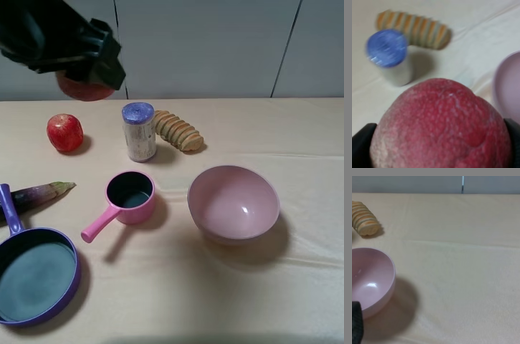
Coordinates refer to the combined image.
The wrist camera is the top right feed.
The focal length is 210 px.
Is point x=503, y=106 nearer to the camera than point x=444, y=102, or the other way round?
point x=444, y=102

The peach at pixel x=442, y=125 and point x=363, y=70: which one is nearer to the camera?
the peach at pixel x=442, y=125

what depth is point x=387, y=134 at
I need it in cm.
approximately 8.4 cm

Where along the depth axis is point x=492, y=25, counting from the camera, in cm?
approximately 46.3 cm

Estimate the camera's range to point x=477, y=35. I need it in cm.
approximately 45.6 cm

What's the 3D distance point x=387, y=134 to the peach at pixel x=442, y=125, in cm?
approximately 2.2 cm

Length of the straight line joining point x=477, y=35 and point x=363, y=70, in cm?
approximately 24.7 cm

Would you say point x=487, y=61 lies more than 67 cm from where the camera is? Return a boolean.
false

